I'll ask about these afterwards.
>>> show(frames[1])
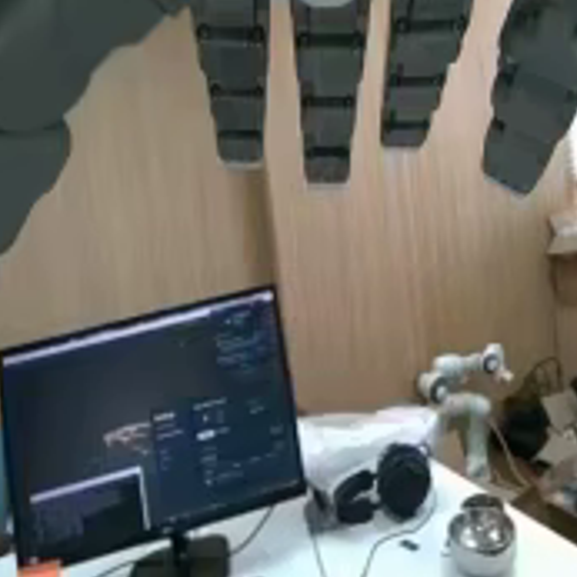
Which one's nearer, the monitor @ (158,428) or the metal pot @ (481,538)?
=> metal pot
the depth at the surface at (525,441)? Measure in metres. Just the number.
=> 2.80
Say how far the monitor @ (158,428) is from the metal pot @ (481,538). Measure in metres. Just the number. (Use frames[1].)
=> 0.60
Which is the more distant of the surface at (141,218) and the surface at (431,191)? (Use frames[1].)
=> surface at (431,191)
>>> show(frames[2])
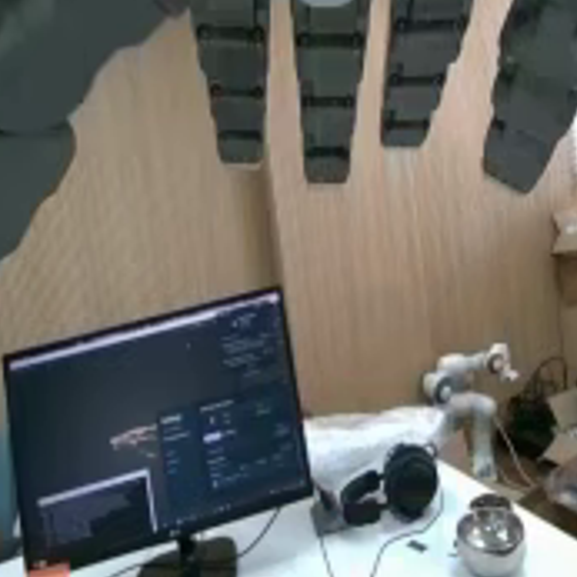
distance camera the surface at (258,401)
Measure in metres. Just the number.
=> 0.90
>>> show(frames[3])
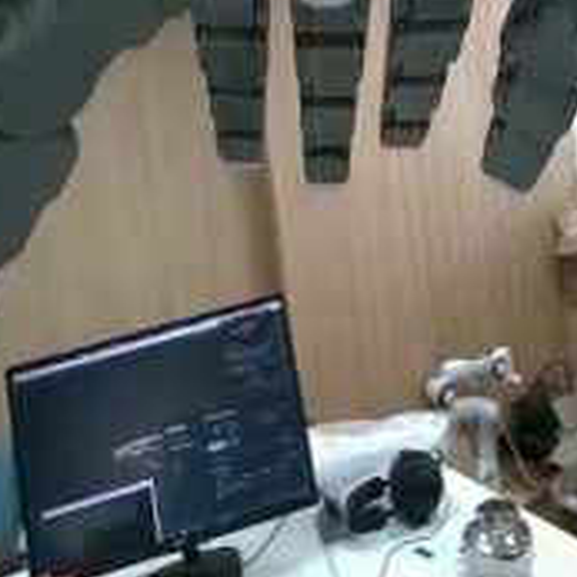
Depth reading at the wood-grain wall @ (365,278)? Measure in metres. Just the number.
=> 2.65
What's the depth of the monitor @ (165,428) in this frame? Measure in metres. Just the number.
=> 0.87
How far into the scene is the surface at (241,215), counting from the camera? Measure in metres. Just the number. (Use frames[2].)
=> 2.63
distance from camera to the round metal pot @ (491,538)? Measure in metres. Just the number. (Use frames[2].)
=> 0.72
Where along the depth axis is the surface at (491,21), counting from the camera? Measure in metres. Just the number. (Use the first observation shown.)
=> 3.02
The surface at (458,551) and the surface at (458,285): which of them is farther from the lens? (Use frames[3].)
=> surface at (458,285)
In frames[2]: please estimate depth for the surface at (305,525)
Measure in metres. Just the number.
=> 0.98
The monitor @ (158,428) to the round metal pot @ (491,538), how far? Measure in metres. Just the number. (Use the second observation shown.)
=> 0.61
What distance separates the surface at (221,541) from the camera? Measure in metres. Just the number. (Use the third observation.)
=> 1.02
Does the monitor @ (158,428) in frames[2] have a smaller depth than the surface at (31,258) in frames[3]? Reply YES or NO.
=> YES.
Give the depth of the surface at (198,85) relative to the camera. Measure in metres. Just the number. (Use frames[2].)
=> 2.56
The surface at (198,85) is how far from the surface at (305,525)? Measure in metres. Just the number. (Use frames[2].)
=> 2.07
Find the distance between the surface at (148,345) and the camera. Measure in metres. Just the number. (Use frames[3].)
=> 0.89
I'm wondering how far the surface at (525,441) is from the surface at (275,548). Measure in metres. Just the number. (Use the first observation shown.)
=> 2.45
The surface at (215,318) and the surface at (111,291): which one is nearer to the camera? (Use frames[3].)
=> surface at (215,318)
